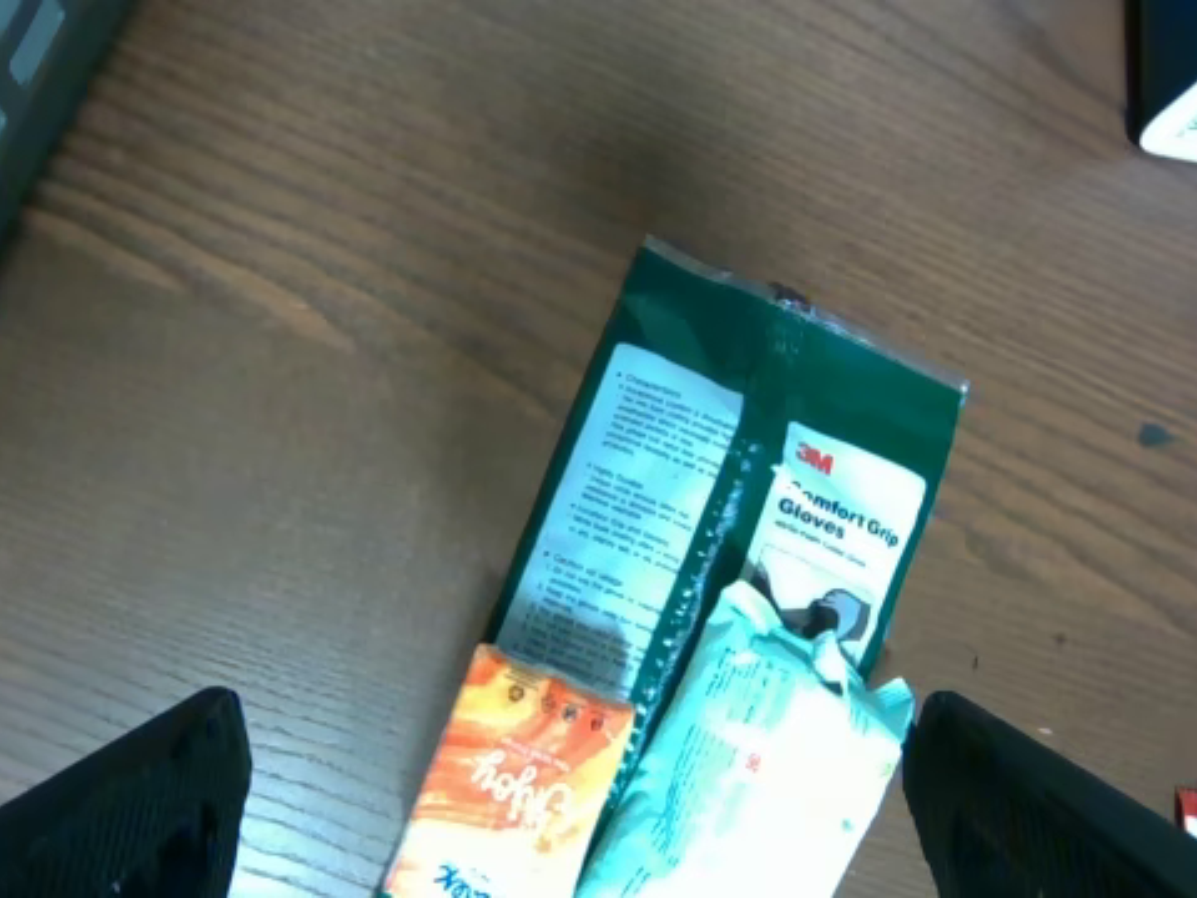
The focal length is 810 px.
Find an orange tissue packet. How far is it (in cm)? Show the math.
Pixel: (519, 782)
Opposite edges: (433, 768), (591, 829)
Apparent size = sqrt((591 - 433)**2 + (829 - 768)**2) = 169 px
Real size ~ 4.9 cm
Depth = focal length * real size / apparent size = 810 * 4.9 / 169 = 23.5 cm
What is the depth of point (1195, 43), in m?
0.32
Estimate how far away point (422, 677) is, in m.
0.27
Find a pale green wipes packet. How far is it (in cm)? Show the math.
Pixel: (741, 821)
Opposite edges: (653, 735), (859, 837)
Apparent size = sqrt((859 - 653)**2 + (837 - 735)**2) = 230 px
Real size ~ 7.2 cm
Depth = focal length * real size / apparent size = 810 * 7.2 / 230 = 25.4 cm
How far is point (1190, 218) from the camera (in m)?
0.35
